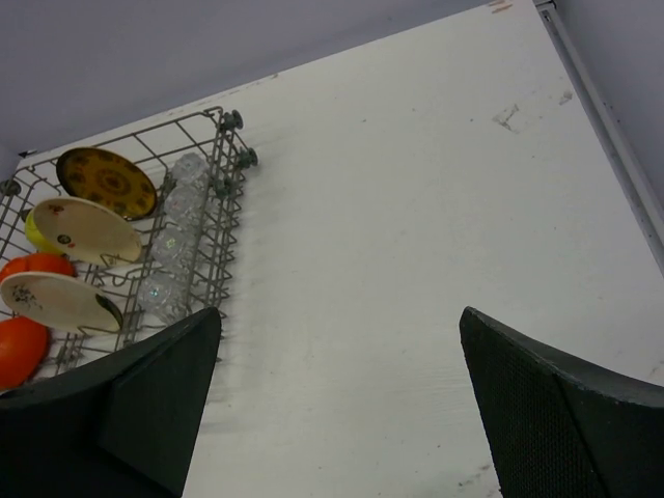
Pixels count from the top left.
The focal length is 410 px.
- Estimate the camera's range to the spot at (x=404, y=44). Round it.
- about 67 centimeters
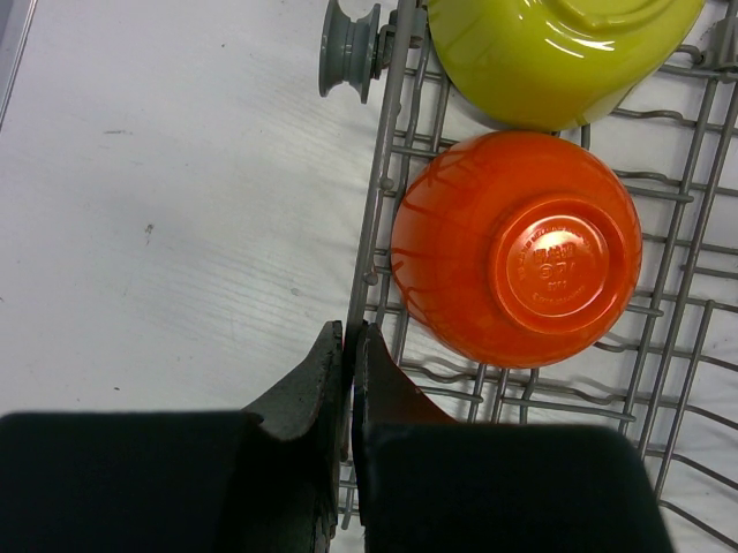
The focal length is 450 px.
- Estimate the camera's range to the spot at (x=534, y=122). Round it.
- about 19 centimeters
